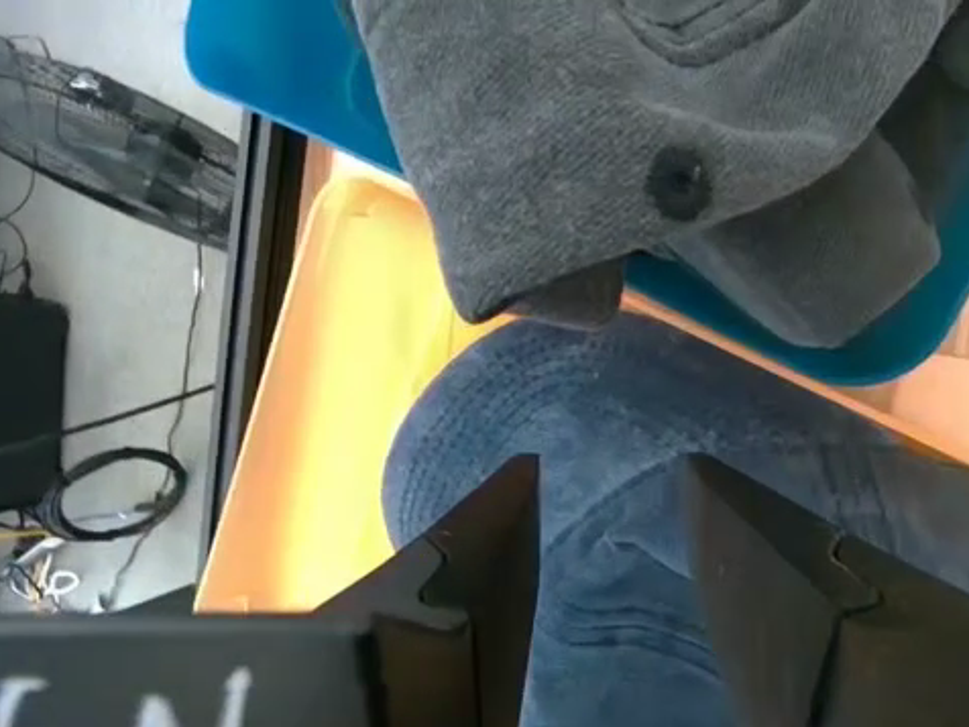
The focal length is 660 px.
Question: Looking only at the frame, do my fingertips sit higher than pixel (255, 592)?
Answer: yes

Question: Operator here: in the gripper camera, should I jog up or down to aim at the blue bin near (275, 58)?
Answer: up

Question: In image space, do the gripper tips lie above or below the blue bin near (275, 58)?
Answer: below

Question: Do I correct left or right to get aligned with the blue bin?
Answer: left

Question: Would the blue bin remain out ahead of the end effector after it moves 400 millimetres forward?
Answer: no

